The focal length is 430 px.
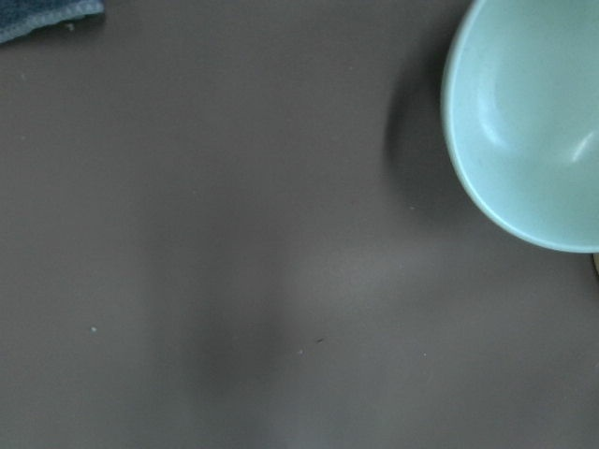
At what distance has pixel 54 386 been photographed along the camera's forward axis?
29.7 centimetres

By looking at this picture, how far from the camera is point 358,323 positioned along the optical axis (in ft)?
0.908

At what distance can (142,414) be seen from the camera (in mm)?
306

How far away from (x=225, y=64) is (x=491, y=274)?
0.196 metres

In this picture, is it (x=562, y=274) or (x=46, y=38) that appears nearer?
(x=46, y=38)

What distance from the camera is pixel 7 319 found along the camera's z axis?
0.911 ft

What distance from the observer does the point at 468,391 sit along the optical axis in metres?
0.296

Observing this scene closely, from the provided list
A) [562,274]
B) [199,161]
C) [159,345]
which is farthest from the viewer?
[159,345]

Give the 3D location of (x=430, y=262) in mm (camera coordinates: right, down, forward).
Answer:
(78, 24, 260)

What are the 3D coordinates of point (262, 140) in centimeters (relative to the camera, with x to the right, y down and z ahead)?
(-2.1, -4.5, 23.4)

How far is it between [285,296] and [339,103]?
0.396ft

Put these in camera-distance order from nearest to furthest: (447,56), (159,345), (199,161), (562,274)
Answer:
(447,56) → (199,161) → (562,274) → (159,345)

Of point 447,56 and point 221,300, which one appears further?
point 221,300

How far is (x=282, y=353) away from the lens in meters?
0.285

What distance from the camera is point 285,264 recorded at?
262 millimetres

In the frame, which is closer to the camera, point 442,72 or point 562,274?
point 442,72

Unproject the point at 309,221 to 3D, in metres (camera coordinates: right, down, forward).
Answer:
(0.005, -0.001, 0.252)

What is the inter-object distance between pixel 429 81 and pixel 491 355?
18.2cm

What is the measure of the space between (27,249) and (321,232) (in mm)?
177

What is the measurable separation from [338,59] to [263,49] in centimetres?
3.8

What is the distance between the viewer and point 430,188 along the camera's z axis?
24.4 centimetres

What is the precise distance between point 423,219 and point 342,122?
7.4 centimetres

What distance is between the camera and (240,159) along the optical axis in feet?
0.782
